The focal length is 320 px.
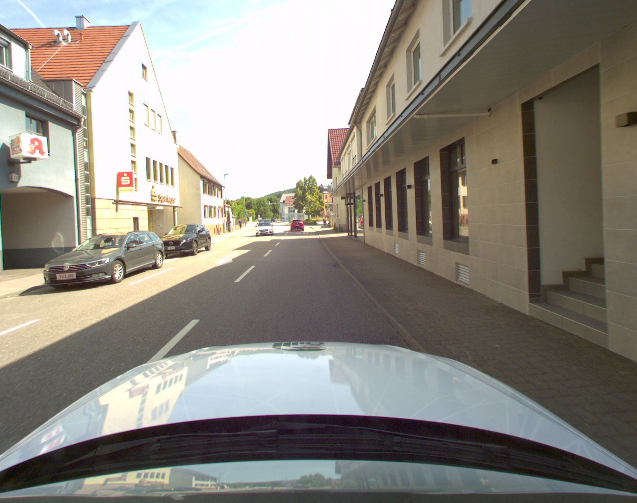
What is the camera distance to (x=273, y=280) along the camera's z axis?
825 cm

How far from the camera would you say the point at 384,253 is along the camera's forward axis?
12.4 m

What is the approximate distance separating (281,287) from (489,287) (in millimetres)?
4091

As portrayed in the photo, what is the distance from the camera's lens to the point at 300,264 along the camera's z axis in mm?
11165

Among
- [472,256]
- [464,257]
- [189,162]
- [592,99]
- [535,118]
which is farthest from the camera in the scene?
[189,162]

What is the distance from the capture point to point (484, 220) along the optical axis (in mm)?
5498

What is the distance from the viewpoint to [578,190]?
3.57 metres

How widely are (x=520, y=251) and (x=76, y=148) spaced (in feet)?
52.2

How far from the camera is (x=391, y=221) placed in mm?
11955

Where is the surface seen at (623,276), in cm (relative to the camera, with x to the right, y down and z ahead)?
(279, 21, 320)

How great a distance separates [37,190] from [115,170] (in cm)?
456

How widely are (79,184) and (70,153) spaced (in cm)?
131

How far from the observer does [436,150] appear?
7.31 meters

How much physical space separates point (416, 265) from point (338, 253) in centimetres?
523

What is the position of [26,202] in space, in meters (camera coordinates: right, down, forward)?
(-12.40, -2.03, 12.44)

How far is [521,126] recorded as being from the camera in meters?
4.90

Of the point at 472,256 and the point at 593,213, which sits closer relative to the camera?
the point at 593,213

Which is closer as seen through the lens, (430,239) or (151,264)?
(430,239)

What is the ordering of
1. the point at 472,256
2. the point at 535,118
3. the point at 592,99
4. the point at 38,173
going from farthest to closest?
the point at 38,173 > the point at 472,256 > the point at 535,118 > the point at 592,99

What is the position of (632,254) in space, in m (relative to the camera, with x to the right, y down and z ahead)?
(3.01, 0.01, 3.35)

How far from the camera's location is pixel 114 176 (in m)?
15.6

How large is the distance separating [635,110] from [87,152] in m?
17.7

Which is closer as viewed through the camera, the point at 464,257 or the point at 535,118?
the point at 535,118
